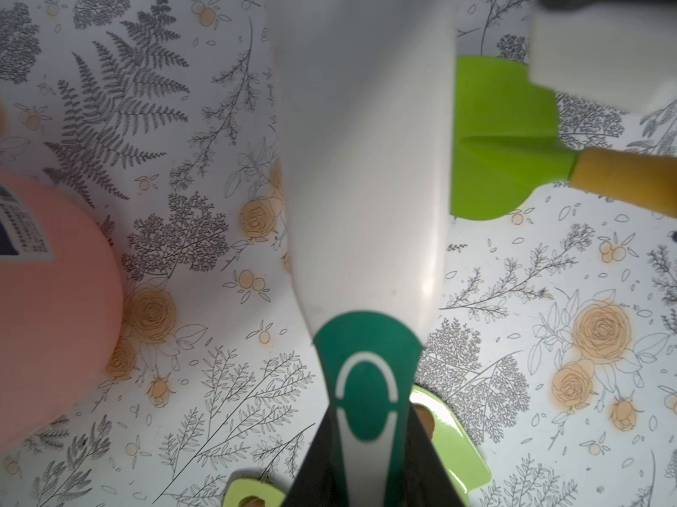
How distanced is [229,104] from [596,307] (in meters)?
0.295

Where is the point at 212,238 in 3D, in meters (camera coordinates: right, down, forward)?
(-0.092, -0.010, 0.222)

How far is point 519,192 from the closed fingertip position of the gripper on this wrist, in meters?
0.119

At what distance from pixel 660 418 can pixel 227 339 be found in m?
0.311

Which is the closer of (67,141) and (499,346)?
(499,346)

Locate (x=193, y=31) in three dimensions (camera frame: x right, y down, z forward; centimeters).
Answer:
(-10.6, -15.4, 22.2)

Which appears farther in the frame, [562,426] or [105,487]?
[105,487]

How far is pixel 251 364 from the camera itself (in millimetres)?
219

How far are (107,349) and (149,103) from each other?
168 mm

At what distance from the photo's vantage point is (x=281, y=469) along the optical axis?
21.7cm

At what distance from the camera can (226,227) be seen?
221mm

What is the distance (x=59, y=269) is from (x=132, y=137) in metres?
0.106

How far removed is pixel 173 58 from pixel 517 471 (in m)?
0.376

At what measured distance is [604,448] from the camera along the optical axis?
181mm

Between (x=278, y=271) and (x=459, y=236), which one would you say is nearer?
(x=459, y=236)

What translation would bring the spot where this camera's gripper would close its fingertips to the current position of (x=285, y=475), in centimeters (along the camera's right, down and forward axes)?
(-4.8, 10.4, 12.1)

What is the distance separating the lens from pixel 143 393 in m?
0.233

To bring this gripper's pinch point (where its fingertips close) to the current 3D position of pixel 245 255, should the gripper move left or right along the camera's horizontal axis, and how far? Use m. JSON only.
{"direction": "left", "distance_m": 0.077}

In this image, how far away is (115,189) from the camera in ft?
0.765

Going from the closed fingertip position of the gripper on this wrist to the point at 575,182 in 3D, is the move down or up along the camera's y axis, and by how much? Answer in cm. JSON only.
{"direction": "up", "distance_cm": 7.9}

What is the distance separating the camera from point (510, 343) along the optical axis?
0.624 feet

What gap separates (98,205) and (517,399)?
337 mm

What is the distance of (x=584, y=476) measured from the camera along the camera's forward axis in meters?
0.184

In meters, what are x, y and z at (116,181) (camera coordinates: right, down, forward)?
(-0.165, -0.051, 0.233)

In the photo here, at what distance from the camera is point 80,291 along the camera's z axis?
0.183 metres
